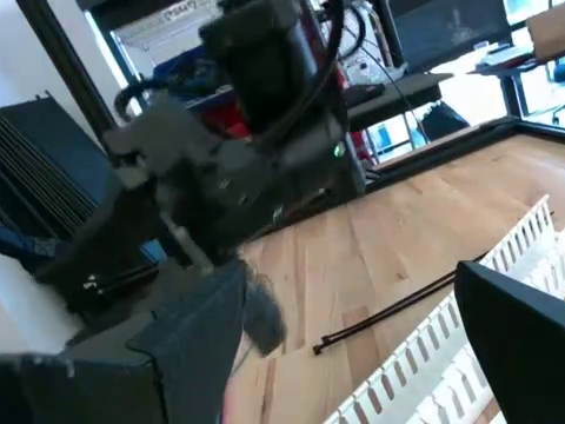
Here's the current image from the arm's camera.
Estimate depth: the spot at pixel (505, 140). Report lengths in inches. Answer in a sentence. In camera coordinates, the spot at pixel (505, 140) has a depth of 26.5 in.
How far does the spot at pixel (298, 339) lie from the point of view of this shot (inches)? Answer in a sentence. The spot at pixel (298, 339) is at a depth of 16.4 in.
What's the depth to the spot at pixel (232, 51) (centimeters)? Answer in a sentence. From the viewpoint of this photo, the spot at pixel (232, 51) is 22.4 cm away.
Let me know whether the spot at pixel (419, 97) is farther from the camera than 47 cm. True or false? true
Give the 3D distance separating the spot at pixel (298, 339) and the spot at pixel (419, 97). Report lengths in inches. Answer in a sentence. The distance separating the spot at pixel (298, 339) and the spot at pixel (419, 97) is roughly 34.5 in.
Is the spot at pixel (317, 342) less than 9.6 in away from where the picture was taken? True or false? false
